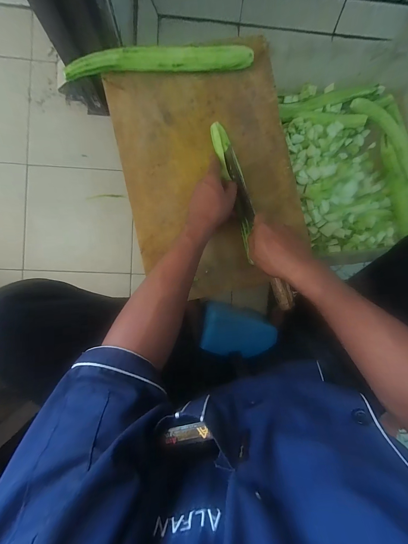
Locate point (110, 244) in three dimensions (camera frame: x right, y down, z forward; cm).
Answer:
(-28.4, -8.4, 74.3)

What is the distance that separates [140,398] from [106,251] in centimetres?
57.2

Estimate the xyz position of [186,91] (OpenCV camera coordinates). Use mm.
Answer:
(-34, -348, 469)

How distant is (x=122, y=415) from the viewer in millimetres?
229

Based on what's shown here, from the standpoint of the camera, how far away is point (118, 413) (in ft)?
0.75

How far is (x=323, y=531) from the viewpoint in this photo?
0.563 ft

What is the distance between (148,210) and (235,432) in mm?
389

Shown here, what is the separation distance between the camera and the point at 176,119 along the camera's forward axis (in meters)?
0.47

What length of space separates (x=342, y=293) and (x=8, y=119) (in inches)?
38.58

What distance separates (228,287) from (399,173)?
549 mm

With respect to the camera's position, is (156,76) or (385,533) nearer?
(385,533)

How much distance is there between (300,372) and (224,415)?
0.18 metres

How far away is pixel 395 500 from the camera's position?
18.5 centimetres

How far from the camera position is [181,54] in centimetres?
43.4

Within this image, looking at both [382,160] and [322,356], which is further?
[382,160]

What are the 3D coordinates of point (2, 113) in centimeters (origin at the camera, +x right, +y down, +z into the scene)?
(-59.2, -46.7, 71.5)

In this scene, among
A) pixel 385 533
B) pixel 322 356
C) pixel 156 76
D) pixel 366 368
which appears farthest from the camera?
pixel 156 76

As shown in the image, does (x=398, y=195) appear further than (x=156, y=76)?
Yes

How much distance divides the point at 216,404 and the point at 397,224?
2.133 feet

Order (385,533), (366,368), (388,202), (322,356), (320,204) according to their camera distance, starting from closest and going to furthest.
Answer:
(385,533) < (366,368) < (322,356) < (320,204) < (388,202)

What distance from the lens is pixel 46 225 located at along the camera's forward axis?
711 millimetres

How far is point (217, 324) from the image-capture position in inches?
23.62

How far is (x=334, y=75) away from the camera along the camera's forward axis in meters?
0.59
